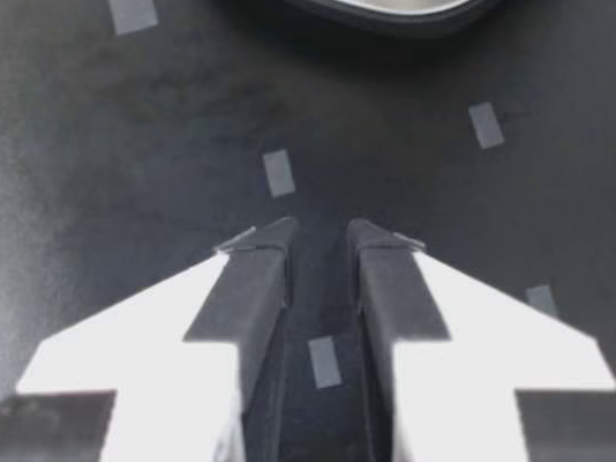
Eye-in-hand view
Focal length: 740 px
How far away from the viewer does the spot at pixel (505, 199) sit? 30.0 centimetres.
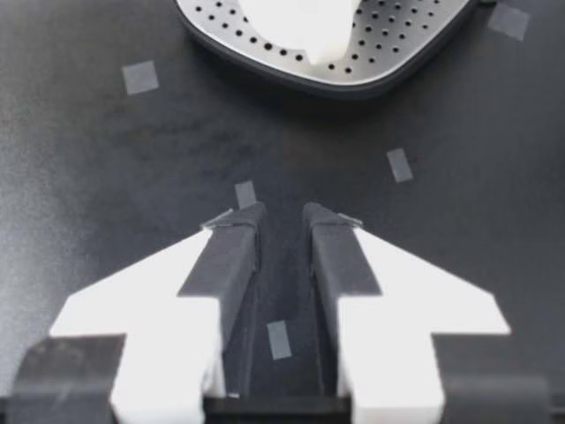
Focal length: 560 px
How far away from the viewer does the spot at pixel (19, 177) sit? 32.3 centimetres.
